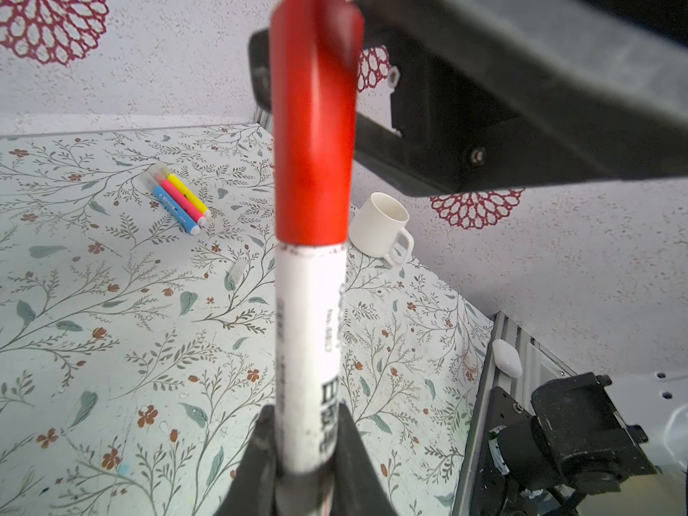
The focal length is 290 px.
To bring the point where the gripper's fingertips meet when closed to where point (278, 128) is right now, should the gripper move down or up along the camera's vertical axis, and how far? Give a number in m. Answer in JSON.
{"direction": "up", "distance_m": 0.070}

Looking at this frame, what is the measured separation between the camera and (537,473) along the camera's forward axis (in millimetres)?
359

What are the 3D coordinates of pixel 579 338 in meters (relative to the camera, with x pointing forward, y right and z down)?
(0.607, 0.436, 0.141)

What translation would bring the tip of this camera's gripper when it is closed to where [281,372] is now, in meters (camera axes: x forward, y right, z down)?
(-0.033, 0.000, -0.027)

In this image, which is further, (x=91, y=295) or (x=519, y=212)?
(x=519, y=212)

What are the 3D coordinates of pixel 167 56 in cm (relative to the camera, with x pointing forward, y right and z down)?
(50.4, -33.4, -35.8)

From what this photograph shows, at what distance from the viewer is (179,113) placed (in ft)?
1.938

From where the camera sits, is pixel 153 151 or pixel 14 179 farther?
pixel 153 151

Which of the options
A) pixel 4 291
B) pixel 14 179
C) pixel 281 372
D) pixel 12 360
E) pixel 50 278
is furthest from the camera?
pixel 14 179

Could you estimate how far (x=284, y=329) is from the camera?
57 millimetres

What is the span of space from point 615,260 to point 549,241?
3.57 inches

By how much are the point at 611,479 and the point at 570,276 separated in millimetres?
355

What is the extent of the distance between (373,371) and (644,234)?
1.567ft

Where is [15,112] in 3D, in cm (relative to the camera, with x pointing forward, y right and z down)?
(37.0, -49.3, -20.7)

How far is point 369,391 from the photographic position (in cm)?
37.4

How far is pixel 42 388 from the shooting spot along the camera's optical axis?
0.215 m

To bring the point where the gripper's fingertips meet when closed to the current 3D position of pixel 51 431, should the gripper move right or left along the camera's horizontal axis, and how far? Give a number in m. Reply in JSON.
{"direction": "left", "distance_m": 0.219}

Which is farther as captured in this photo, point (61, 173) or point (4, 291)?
point (61, 173)

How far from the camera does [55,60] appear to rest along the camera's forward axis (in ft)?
1.238

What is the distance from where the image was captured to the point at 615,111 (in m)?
0.051

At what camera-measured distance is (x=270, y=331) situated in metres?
0.358

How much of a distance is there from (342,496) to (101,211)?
0.446 m

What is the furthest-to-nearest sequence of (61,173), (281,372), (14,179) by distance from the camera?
1. (61,173)
2. (14,179)
3. (281,372)

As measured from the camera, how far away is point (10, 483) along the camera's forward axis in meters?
0.176

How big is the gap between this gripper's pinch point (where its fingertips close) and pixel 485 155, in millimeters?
105

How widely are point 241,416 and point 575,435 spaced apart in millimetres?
331

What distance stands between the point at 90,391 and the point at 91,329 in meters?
0.060
